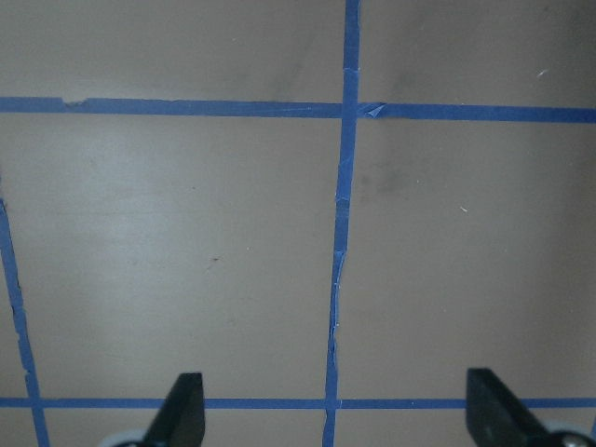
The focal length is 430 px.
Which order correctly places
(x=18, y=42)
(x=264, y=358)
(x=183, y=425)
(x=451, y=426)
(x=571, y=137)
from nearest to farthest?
(x=183, y=425) < (x=18, y=42) < (x=571, y=137) < (x=264, y=358) < (x=451, y=426)

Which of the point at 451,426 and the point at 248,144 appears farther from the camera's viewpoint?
the point at 451,426

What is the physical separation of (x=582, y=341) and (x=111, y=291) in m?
0.376

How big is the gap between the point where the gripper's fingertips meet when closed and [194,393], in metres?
0.053

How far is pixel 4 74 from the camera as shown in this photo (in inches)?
10.88

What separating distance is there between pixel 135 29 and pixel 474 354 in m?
0.345

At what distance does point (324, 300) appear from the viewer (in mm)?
333

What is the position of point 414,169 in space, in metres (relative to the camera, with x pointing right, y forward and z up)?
(0.081, 0.304, 0.039)

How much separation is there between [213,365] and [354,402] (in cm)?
12.2

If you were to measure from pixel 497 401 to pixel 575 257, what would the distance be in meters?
0.258

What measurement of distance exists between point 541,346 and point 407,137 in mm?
209

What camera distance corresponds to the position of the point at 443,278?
0.330m

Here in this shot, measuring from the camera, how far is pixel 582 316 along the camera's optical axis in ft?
1.126

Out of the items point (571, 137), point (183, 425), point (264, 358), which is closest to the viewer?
point (183, 425)

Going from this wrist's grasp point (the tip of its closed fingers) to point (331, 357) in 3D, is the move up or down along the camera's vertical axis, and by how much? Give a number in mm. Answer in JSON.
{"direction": "down", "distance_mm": 49}

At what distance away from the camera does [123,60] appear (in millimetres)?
276

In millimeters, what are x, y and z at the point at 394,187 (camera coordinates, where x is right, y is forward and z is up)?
(68, 307, 27)

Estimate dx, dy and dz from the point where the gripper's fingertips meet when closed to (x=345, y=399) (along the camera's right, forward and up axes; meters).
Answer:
(0.027, 0.202, -0.089)

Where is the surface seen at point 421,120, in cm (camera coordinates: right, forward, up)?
(8.3, 29.3, 7.1)

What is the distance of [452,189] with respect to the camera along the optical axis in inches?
12.15

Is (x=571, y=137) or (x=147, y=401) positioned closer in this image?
(x=571, y=137)

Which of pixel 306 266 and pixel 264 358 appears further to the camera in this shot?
pixel 264 358

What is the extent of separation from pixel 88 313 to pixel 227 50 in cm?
22.0

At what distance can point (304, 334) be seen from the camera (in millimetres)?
342

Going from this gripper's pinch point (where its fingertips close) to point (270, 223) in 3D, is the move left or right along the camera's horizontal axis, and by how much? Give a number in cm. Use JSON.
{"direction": "left", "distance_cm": 3.3}

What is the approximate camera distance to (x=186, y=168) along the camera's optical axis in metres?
0.298

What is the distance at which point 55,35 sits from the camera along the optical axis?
0.887ft
